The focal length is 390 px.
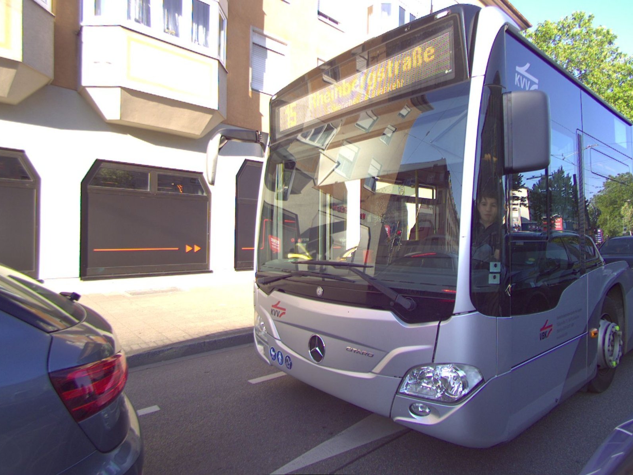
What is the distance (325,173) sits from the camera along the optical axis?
3.42m

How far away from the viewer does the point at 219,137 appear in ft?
12.6

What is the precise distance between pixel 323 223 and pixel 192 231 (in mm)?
5947

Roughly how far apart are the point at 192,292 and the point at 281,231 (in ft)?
16.8

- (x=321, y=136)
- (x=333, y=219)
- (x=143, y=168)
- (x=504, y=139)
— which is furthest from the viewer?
(x=143, y=168)

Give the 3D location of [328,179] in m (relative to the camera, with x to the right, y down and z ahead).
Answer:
(0.10, -0.49, 3.47)

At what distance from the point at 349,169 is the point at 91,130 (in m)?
7.11

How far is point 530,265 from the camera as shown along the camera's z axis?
3.15 m

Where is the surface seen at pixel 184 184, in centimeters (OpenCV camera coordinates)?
(-370, -142, 1092)

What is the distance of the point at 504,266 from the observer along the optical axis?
3089mm

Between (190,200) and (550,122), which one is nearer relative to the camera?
(550,122)

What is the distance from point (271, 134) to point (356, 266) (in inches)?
70.7

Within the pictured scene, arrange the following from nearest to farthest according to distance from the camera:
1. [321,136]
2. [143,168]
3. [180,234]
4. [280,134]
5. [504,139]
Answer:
[504,139], [321,136], [280,134], [143,168], [180,234]

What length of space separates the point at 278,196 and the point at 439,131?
202 cm

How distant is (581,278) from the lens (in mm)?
3202

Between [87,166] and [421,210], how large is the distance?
704cm

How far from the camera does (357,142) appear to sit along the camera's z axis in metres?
3.25

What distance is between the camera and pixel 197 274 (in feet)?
32.2

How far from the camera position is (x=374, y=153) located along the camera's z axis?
3101mm

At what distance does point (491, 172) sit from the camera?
7.72ft

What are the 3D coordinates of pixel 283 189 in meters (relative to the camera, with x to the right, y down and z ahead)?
(-0.35, -0.49, 4.09)

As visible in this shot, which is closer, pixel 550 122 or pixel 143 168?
pixel 550 122

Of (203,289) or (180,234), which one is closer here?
(203,289)
